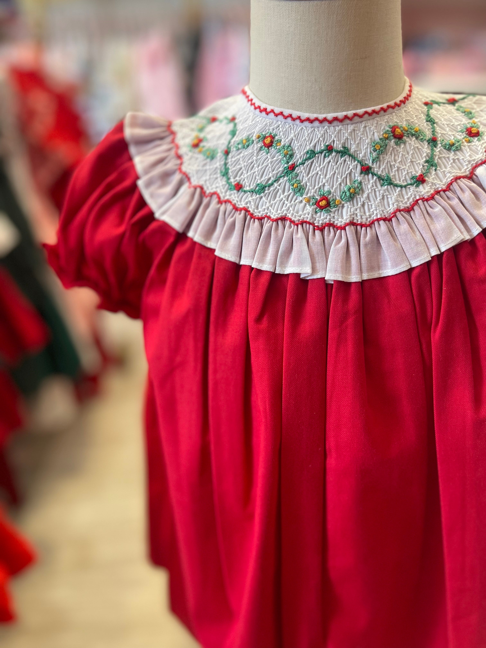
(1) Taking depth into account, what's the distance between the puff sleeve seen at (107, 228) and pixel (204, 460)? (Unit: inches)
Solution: 6.0
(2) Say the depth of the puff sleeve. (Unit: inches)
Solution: 19.4
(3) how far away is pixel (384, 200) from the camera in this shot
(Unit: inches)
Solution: 17.8
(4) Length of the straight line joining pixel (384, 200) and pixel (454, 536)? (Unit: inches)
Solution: 7.6
